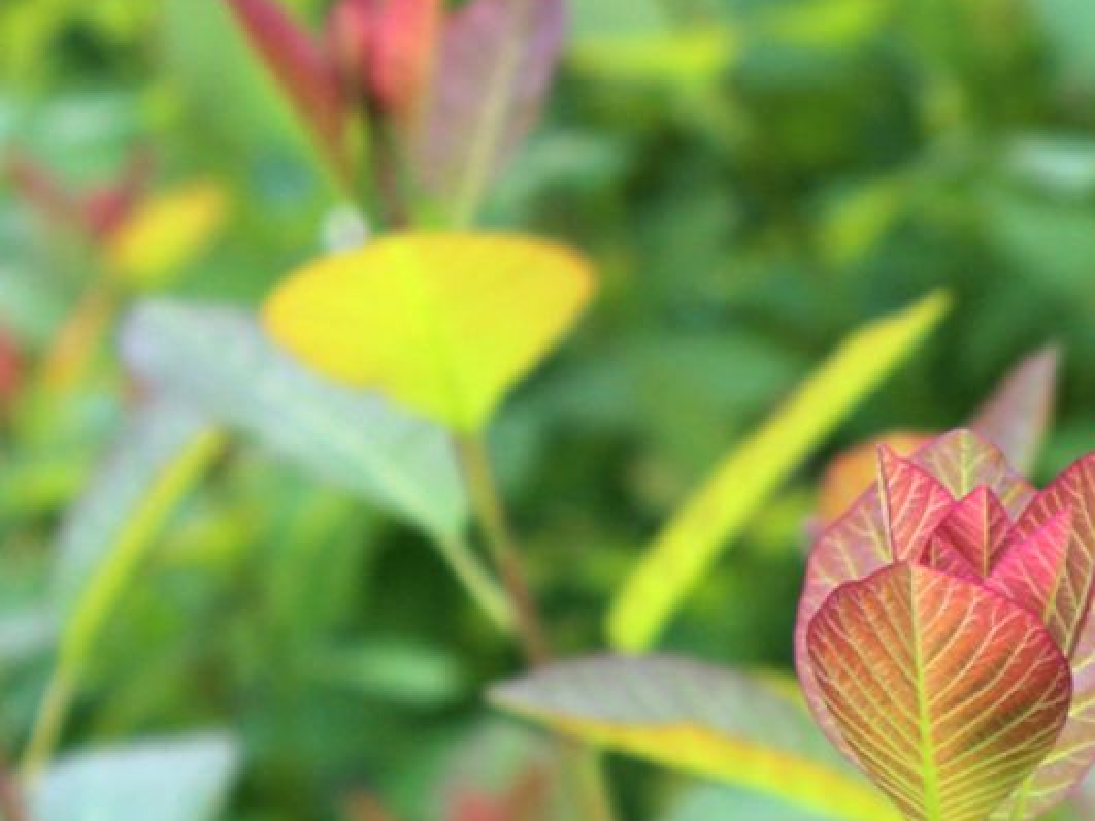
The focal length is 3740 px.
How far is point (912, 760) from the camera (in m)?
0.45
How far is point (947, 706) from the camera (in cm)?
43.9
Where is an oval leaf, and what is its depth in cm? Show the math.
Position in the image: (434, 318)
Edge pixels: (264, 326), (590, 296)
Size in the image = √((590 − 264)² + (326 − 296)²) = 327 px
Actual size ≈ 5.6 cm
Distance from the camera = focal length × actual size ÷ size in the image = 3740 × 5.6 ÷ 327 = 64.0 cm
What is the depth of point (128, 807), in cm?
77.6
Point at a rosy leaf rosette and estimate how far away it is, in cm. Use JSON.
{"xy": [968, 634], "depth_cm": 43.5}
